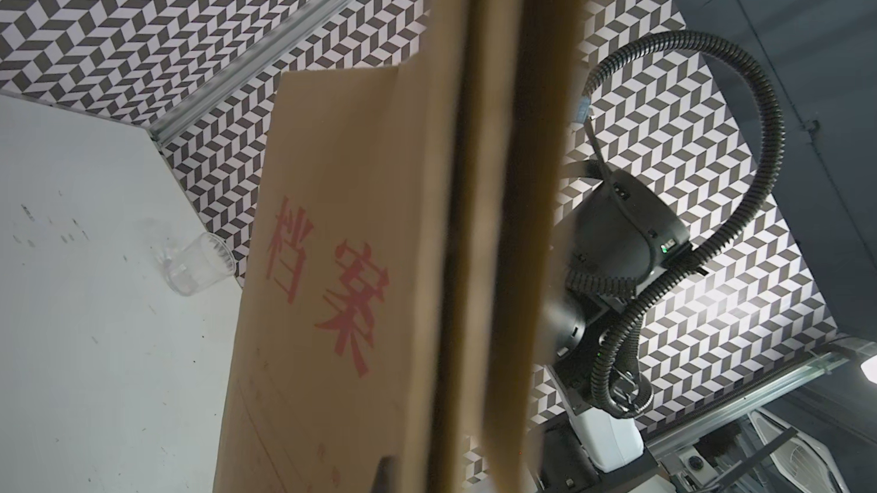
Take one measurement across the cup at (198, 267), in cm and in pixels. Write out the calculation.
Actual size ≈ 6.6 cm
Opposite edges: (188, 245), (208, 286)
Size in pixels = √((208 - 188)² + (286 - 245)²) = 46 px
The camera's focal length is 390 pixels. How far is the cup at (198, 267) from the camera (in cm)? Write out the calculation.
Depth = focal length · actual size / size in pixels = 390 · 6.6 / 46 = 56.0 cm
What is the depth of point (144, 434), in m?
0.439
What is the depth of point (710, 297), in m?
0.718
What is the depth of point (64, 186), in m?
0.515
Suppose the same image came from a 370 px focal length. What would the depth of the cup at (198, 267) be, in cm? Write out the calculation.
Depth = focal length · actual size / size in pixels = 370 · 6.6 / 46 = 53.1 cm
